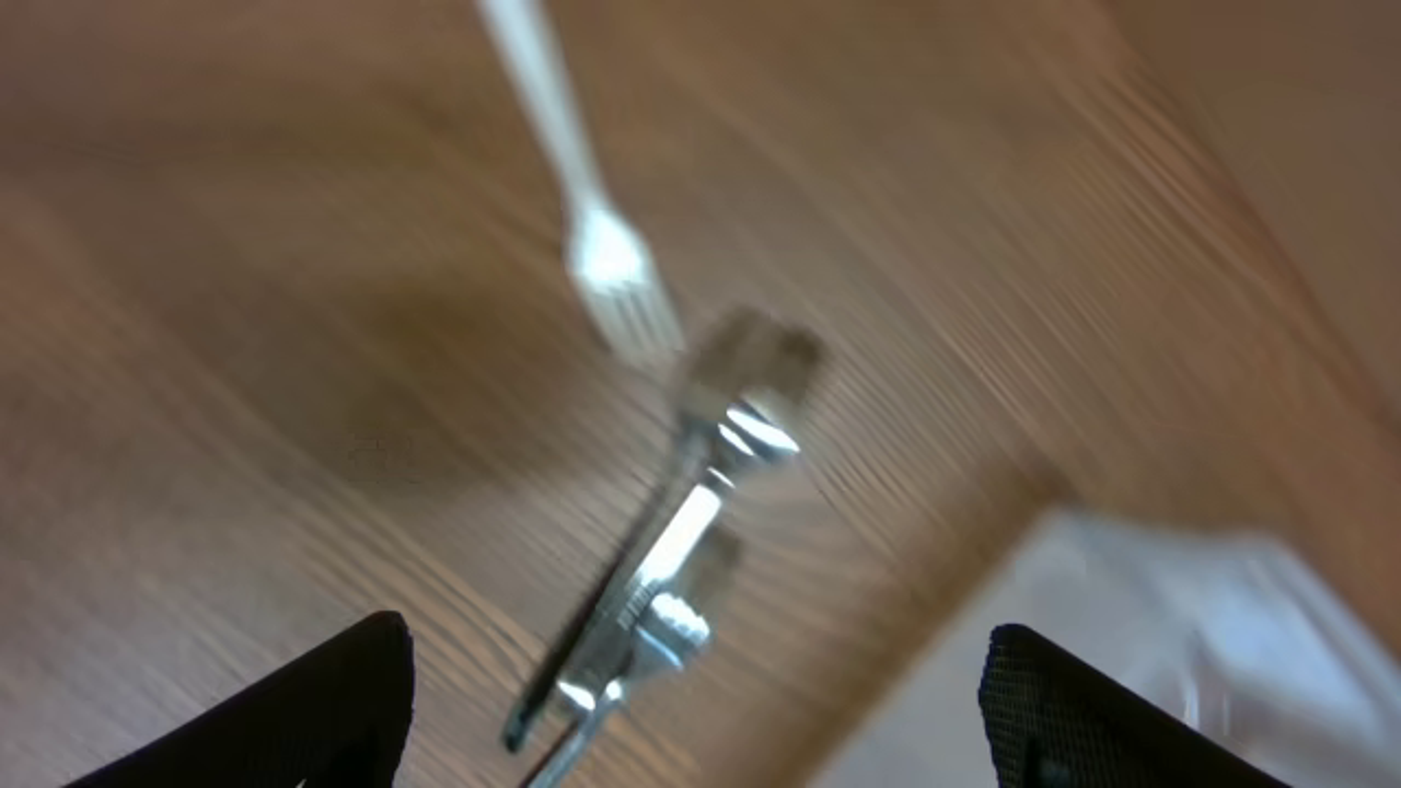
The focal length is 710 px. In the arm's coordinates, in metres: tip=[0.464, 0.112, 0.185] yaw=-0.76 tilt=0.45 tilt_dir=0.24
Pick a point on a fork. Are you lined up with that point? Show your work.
Fork: at (609, 263)
Going straight down, the gripper lands at: (574, 441)
Offset right in the picture ≈ 0.014 m
Offset up in the picture ≈ 0.071 m
Picture right, in the arm's axes = (cos(yaw), sin(yaw)) = (cos(-0.76), sin(-0.76)) = (0.725, -0.689)
Picture up, in the arm's axes = (-sin(yaw), cos(yaw)) = (0.689, 0.725)
Move = offset right × picture right + offset up × picture up = 0.014 × (0.725, -0.689) + 0.071 × (0.689, 0.725) = (0.059, 0.042) m
New position = tip + move = (0.464, 0.112) + (0.059, 0.042) = (0.523, 0.154) m
Distance to move = √(0.059² + 0.042²) = 0.072 m
Lined up (within 0.02 m)? 0.072 ≥ 0.02, so no
